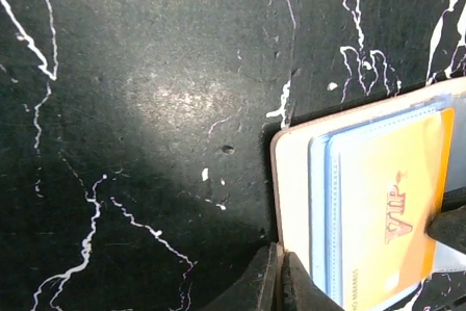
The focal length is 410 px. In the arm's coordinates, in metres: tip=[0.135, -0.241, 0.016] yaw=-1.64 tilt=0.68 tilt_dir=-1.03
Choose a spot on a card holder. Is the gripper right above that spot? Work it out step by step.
Card holder: pixel (289, 185)
Spot straight below the gripper: (273, 256)
Error right in the image ≈ 0.003 m
Error up in the image ≈ 0.030 m
Image right, in the arm's axes = (cos(yaw), sin(yaw)) = (cos(-1.64), sin(-1.64)) = (-0.069, -0.998)
Image up, in the arm's axes = (-sin(yaw), cos(yaw)) = (0.998, -0.069)
Move = error right * image right + error up * image up = 0.003 * (-0.069, -0.998) + 0.030 * (0.998, -0.069) = (0.030, -0.005) m
Target = tip + move = (0.135, -0.241) + (0.030, -0.005) = (0.165, -0.246) m
Length of the move = sqrt(0.030^2 + (-0.005)^2) = 0.030 m
Lined up (within 0.02 m)? 0.030 >= 0.02, so no
